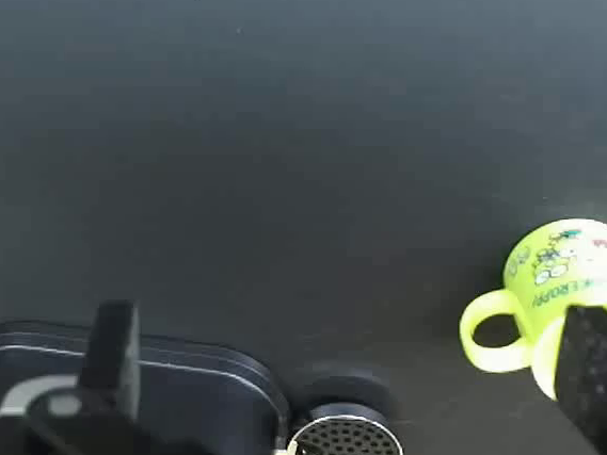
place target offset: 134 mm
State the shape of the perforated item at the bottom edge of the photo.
The perforated item has a round shape.

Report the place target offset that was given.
134 mm

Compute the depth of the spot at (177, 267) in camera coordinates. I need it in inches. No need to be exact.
23 inches.

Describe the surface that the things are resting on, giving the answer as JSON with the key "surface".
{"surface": "dark, smooth, flat surface"}

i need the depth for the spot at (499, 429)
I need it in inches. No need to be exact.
25 inches.

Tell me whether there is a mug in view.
Yes, there is a mug in view.

